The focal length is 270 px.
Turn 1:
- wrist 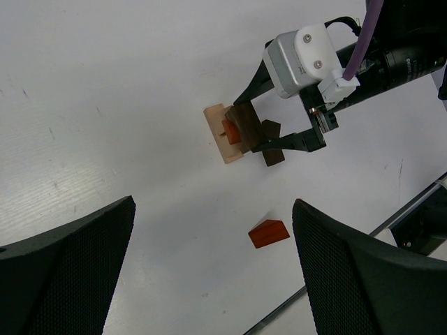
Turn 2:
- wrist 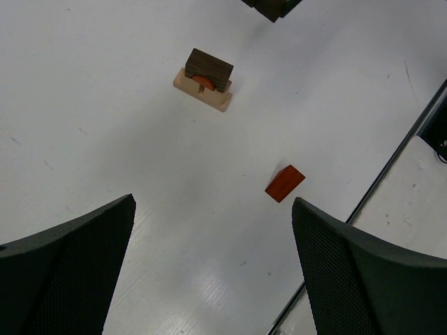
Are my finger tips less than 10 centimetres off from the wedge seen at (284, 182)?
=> No.
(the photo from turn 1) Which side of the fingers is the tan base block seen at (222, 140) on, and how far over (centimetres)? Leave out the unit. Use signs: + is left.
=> -0.3
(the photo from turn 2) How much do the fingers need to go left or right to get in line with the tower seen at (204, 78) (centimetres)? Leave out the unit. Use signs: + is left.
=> 2.2
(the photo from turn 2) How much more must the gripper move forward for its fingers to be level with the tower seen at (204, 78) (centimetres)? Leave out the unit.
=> 25.2
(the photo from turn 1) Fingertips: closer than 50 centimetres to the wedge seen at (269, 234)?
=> Yes.
